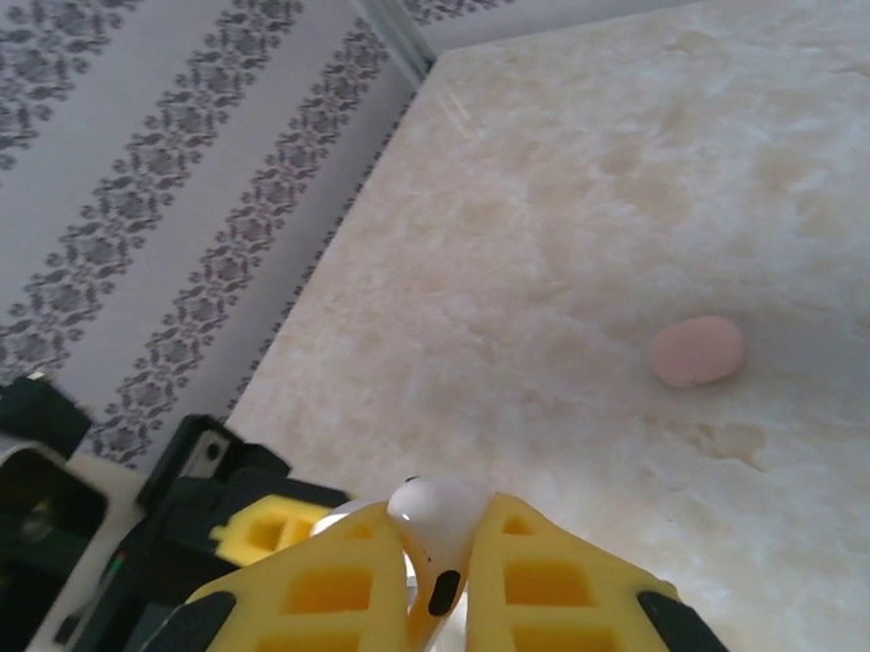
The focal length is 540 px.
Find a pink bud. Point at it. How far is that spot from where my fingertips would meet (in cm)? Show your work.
Where the fingertips would meet: at (438, 533), depth: about 9.3 cm
Pink bud: at (696, 351), depth: about 35.3 cm
Forward = object depth - fingertip depth = 35.3 - 9.3 = 26.0 cm
Right of the fingertips: about 17.3 cm
Down from the fingertips: about -2.2 cm
Total distance = sqrt(forward^2 + right^2 + down^2) = sqrt(26.0^2 + 17.3^2 + (-2.2)^2) = 31.3 cm
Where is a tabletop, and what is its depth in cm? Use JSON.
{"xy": [612, 177], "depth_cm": 49.1}
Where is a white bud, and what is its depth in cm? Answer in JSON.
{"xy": [438, 523], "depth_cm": 8.0}
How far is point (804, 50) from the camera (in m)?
0.440
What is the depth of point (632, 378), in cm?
39.4
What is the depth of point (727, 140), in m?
0.441
